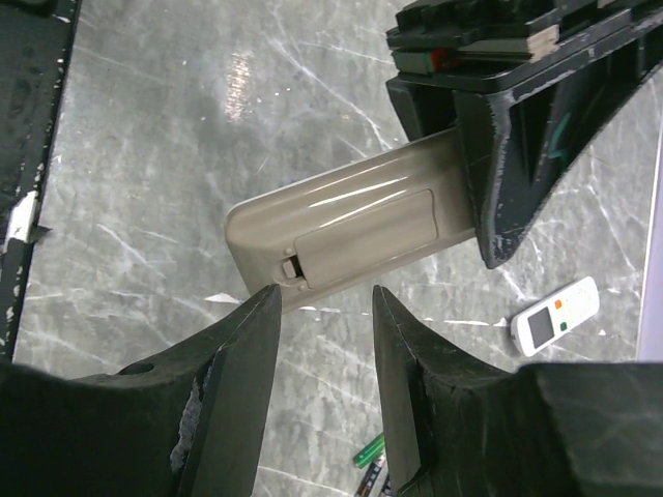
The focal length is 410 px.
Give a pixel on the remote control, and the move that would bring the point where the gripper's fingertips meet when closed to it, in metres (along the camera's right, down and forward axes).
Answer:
(342, 233), offset (0.006, -0.023, 0.001)

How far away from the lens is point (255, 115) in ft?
0.98

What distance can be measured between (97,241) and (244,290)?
10.0 cm

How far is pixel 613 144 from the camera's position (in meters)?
0.53

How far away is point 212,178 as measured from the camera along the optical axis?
0.29 m

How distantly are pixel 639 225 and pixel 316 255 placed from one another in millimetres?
605

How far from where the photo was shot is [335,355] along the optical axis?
1.106 ft

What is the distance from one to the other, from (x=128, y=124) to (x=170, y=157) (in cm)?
3.1

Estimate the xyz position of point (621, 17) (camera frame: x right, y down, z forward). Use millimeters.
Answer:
(81, -66, 116)

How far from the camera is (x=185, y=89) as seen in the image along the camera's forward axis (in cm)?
27.7

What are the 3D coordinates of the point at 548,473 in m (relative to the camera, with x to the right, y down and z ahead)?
(0.016, 0.017, 0.031)

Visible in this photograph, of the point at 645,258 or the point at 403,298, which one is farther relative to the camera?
the point at 645,258

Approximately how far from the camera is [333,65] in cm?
33.0

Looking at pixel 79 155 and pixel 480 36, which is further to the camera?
pixel 79 155

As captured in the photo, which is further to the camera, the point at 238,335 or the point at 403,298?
the point at 403,298

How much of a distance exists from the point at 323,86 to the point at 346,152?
2.18 inches

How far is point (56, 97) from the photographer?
241mm

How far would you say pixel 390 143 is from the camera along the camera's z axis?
0.36m
